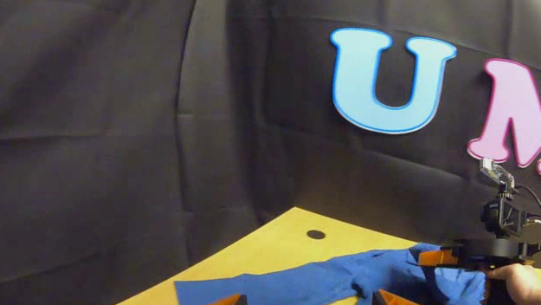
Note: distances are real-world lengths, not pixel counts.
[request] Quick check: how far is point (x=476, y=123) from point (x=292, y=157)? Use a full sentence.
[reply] Point (x=476, y=123) and point (x=292, y=157) are 539 mm apart.
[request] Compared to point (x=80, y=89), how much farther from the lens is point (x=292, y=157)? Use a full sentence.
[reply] The camera's distance to point (x=292, y=157) is greater than its distance to point (x=80, y=89) by 270 mm.
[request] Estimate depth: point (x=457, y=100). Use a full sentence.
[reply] The depth of point (x=457, y=100) is 540 mm.
